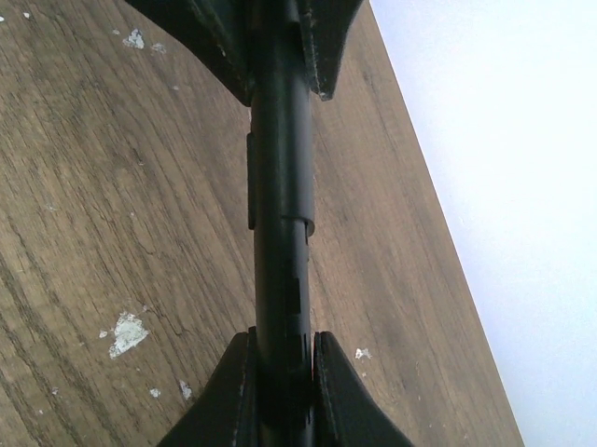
Assess if the remote control at (282, 186) is at a larger distance from the camera than the surface at (78, 302). Answer: No
Range to the surface at (91, 304)? Give it in inches. Answer: The surface at (91, 304) sits about 6.4 inches away.
Estimate the distance from the camera to the surface at (275, 86). Give it in inches. Answer: The surface at (275, 86) sits about 3.0 inches away.
What is the distance between the camera and the surface at (39, 131)? Give it in inches. Answer: Maybe 6.4 inches.
Camera-to-surface at (66, 216) range? Give it in inches. Answer: Estimated at 6.4 inches.
